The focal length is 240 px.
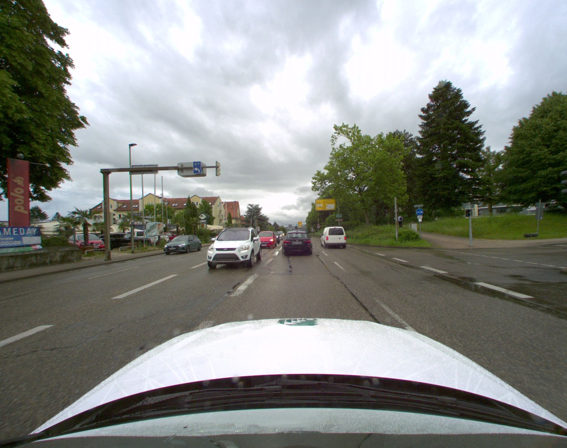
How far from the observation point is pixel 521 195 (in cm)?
2613

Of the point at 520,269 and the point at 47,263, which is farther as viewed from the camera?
the point at 47,263

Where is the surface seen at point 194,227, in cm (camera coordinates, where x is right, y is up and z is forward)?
(-1291, -60, 3599)

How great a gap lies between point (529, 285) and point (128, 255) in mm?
22082

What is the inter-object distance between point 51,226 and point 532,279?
4040cm

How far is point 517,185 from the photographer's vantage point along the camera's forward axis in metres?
26.8

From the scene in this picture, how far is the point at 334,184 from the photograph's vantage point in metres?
27.5

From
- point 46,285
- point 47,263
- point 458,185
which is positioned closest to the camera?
point 46,285

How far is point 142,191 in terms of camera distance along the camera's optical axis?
902 inches

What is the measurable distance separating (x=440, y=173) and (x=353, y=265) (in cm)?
3120

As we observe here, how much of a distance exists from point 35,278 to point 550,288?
17.0 meters

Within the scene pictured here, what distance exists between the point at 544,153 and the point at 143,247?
40.3m

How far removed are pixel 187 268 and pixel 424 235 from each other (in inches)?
888

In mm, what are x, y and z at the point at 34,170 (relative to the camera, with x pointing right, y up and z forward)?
(-15138, 3217, 15540)

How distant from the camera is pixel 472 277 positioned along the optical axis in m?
6.88

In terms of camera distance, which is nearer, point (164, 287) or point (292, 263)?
point (164, 287)

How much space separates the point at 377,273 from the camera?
7979mm

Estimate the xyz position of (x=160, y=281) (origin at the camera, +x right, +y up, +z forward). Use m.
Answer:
(-3.77, -1.76, 7.62)

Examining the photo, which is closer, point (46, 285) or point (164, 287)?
point (164, 287)

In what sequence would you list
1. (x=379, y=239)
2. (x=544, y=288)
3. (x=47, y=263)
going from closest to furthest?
(x=544, y=288) → (x=47, y=263) → (x=379, y=239)

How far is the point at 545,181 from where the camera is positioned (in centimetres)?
2356

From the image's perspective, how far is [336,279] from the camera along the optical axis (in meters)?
7.29

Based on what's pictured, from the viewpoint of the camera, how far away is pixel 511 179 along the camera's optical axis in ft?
91.4
